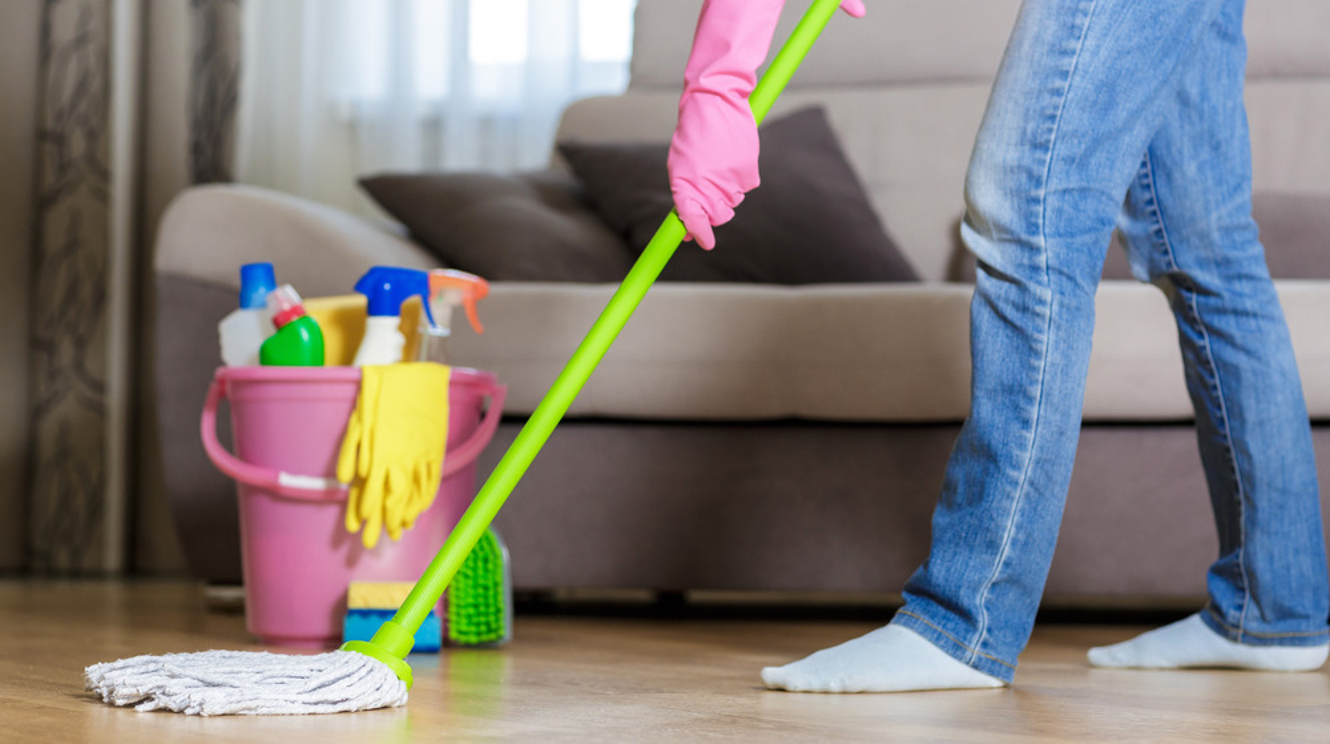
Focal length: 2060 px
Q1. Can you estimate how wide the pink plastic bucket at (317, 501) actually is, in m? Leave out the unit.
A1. 0.29

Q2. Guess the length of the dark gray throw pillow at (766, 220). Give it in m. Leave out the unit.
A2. 0.46

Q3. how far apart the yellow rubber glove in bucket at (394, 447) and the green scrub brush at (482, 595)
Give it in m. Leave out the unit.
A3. 0.20

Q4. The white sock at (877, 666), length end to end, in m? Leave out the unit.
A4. 0.22

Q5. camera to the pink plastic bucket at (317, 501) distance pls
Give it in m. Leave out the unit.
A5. 2.22

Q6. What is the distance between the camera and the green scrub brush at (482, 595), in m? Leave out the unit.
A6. 2.24

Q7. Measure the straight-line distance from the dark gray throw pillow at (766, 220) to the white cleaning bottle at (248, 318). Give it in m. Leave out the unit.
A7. 0.82

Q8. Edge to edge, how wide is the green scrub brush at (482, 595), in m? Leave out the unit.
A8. 0.07

